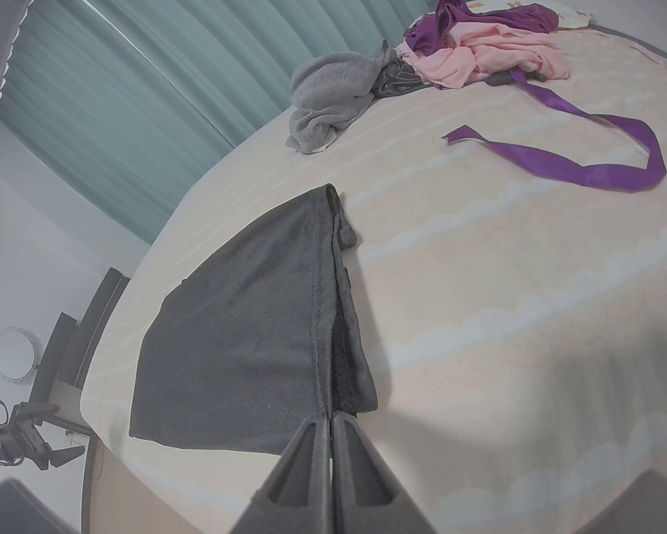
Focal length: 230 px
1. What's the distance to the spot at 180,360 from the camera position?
189 mm
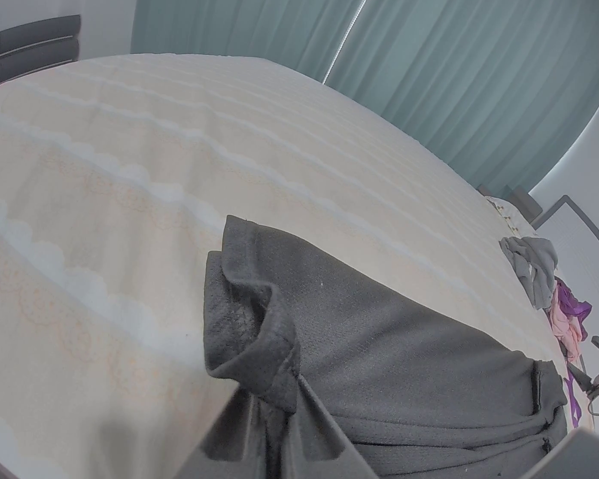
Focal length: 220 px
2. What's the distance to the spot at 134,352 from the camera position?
66 mm
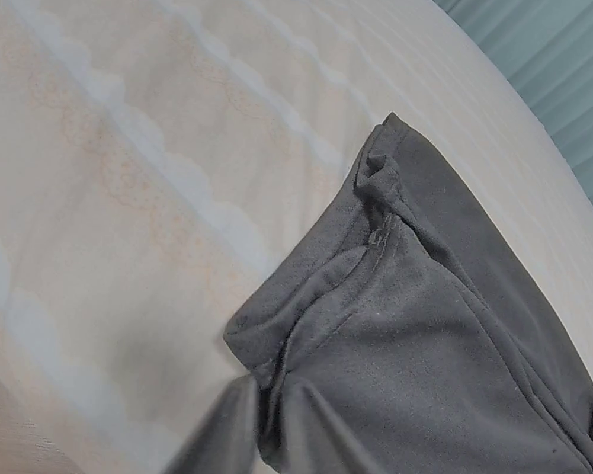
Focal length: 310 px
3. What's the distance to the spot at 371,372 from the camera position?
106 mm
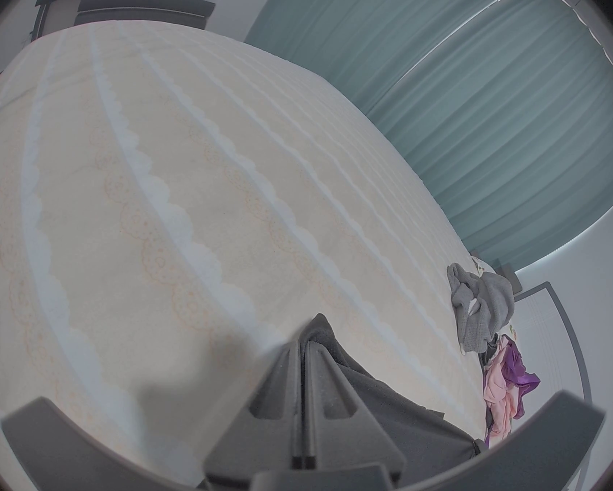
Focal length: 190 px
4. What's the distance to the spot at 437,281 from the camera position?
305 mm
